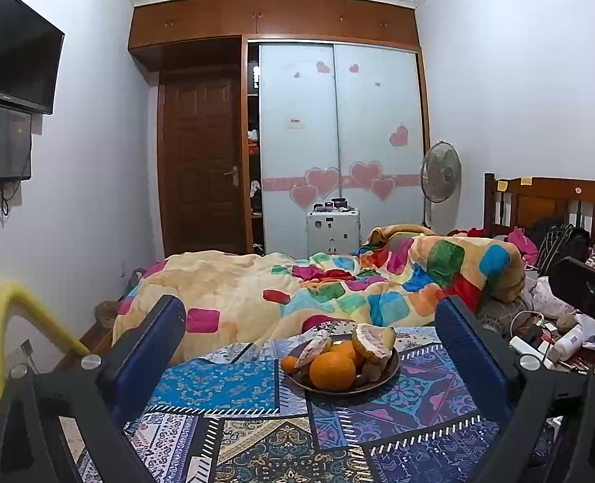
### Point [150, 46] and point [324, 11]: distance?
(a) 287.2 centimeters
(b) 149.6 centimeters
b

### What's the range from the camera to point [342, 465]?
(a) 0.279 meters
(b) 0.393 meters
a

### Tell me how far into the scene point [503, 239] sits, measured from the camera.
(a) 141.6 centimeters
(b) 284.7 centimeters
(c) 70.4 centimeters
a

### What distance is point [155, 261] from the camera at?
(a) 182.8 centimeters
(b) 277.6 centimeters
b

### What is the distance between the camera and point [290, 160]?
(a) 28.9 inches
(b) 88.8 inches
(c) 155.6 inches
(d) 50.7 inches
b

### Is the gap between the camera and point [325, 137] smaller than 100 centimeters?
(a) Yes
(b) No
b

